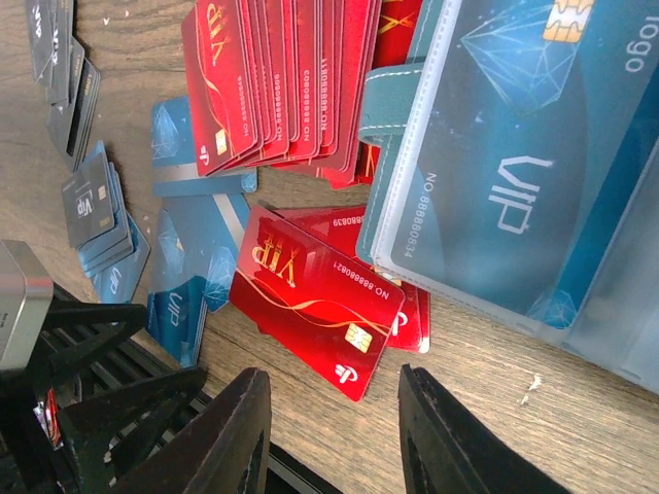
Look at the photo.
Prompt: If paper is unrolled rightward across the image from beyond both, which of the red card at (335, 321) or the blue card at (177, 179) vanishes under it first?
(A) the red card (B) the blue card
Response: (B)

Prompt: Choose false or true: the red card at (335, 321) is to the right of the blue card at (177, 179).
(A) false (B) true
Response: (B)

